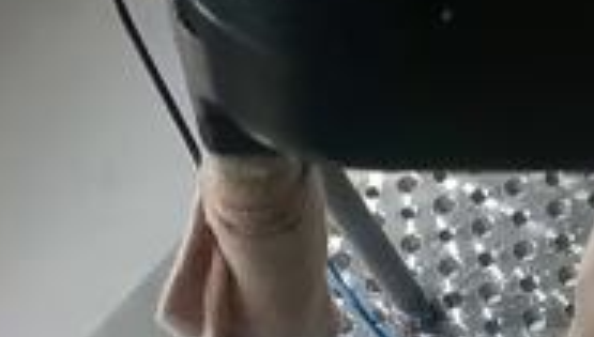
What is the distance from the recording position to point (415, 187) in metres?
0.375

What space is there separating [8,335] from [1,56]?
590mm

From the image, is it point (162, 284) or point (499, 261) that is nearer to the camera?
point (499, 261)

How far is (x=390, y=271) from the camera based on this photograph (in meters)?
0.319

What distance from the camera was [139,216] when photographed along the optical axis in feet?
4.683

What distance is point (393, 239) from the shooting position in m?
0.366

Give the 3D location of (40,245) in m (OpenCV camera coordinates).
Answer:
(-0.373, 0.115, 1.476)

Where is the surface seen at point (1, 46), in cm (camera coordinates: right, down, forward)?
(-51.2, -20.9, 181.2)

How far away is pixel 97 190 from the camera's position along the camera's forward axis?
4.897 ft

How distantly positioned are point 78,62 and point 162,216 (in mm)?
407

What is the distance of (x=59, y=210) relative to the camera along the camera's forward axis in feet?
4.940

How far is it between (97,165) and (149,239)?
0.626 ft

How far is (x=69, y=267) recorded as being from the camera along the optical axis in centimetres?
142.7

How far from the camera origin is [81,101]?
163.2 cm

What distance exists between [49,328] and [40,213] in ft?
0.693

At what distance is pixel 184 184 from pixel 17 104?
418mm

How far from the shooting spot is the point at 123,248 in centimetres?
140.6

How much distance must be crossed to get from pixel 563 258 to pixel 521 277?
1.6 centimetres

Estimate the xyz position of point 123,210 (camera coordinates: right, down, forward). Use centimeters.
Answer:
(-24.9, 6.2, 145.0)
